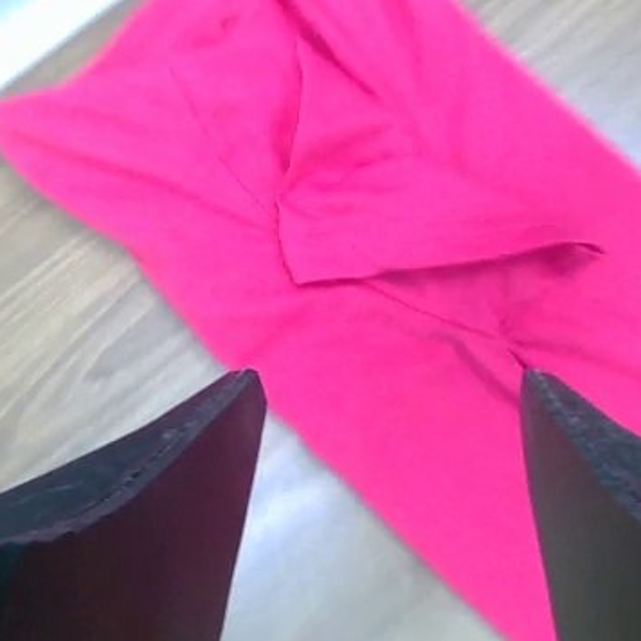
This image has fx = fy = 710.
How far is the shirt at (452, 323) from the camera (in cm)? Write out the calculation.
Real size ≈ 21.3 cm
Edge pixels: (319, 456), (622, 156)
Size in pixels = √((622 - 319)² + (456 - 156)²) = 426 px
Depth = focal length × real size / size in pixels = 710 × 21.3 / 426 = 35.5 cm
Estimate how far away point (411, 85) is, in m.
0.347
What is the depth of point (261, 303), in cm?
33.0
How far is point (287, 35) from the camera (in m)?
0.354
